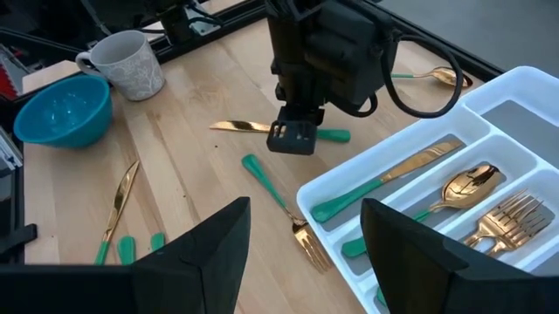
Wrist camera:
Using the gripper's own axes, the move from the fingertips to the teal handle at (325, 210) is 4 centimeters right, 13 centimeters down and 21 centimeters forward.
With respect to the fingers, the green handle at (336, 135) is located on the right.
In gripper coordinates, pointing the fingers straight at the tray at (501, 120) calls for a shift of 30 centimeters right and 3 centimeters down.
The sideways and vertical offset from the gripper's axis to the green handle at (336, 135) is 7 centimeters right and 6 centimeters down.
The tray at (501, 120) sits 42 centimeters from the gripper's fingertips.
